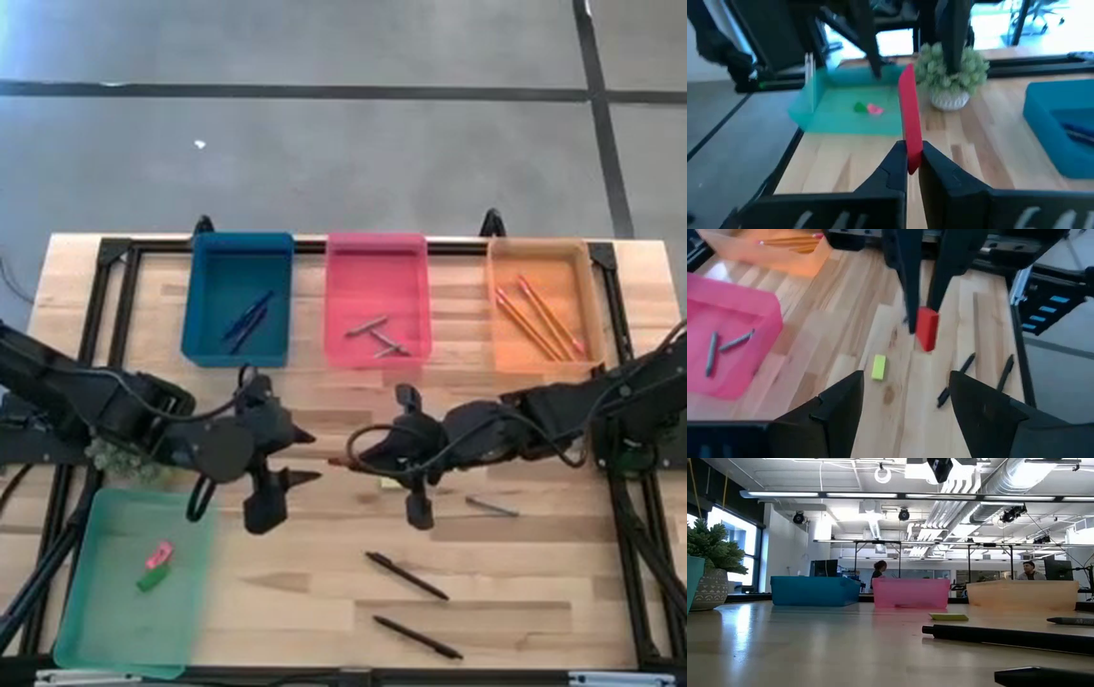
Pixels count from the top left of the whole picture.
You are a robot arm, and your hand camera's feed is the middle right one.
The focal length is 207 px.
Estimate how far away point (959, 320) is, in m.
0.474
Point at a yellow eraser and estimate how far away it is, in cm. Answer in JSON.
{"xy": [878, 367], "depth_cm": 38.2}
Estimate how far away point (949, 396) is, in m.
0.373
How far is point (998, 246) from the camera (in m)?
0.153
